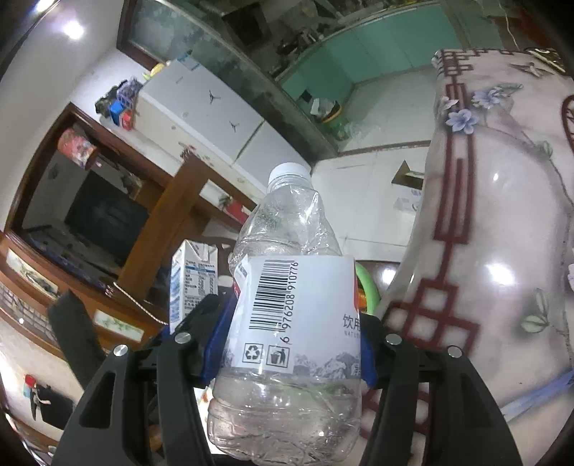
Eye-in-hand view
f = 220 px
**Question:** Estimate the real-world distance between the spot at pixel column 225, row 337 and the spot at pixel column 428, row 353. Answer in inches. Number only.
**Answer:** 3

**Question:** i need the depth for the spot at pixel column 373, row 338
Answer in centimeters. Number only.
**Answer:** 8

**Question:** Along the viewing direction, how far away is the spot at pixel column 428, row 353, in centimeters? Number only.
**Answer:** 7

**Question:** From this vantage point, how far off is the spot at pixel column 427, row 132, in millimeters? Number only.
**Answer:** 1137

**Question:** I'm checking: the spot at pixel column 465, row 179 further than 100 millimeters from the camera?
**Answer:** Yes.

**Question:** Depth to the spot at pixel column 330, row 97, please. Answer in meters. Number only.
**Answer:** 1.89

